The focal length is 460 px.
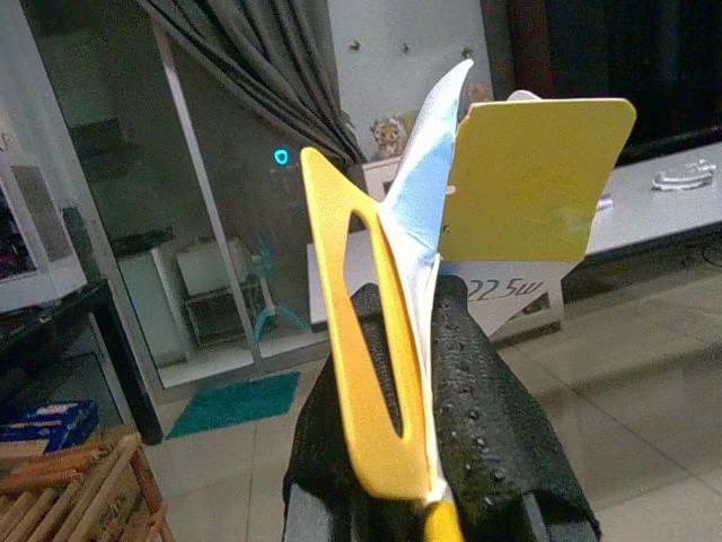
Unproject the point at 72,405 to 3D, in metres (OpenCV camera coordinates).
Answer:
(-0.740, 0.349, 1.159)

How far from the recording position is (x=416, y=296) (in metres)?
0.074

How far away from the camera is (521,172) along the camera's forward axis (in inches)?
3.96

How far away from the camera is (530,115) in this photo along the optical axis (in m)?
0.092

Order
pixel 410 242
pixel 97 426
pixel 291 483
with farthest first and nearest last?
pixel 97 426 → pixel 410 242 → pixel 291 483

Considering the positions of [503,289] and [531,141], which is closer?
[531,141]

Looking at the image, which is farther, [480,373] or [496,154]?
[496,154]

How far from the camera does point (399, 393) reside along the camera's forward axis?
0.060m

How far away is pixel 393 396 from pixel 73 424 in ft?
4.275

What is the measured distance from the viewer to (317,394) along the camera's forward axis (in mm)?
65

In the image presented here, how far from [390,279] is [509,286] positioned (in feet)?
0.215

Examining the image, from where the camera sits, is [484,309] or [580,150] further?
[484,309]

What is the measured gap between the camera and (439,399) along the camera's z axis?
0.060 metres

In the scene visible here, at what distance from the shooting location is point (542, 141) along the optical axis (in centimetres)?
9.6

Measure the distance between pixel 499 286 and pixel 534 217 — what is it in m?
0.024

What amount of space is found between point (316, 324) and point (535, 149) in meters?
0.576

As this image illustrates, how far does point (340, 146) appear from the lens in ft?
6.236

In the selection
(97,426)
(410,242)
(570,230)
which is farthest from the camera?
(97,426)

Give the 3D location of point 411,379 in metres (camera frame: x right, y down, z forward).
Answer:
(0.006, 0.015, 0.062)

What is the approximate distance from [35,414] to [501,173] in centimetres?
136.4

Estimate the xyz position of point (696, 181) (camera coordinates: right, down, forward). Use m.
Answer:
(0.684, -0.179, 0.933)

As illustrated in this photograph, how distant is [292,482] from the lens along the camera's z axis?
6.2 centimetres

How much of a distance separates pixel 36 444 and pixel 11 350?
218 mm
